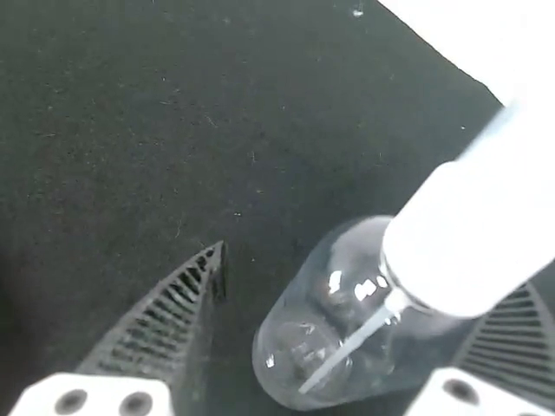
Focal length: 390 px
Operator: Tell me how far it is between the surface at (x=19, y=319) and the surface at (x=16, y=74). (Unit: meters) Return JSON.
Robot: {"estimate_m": 0.134}
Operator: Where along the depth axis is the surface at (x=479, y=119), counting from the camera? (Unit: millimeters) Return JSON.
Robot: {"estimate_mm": 269}
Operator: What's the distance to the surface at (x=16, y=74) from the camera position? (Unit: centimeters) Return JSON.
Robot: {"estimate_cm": 21.1}
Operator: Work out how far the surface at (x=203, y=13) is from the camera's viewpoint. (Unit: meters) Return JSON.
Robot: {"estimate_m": 0.264}
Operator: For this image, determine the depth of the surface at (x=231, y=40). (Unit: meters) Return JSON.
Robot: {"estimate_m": 0.255}
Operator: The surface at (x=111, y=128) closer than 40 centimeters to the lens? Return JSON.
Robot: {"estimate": true}
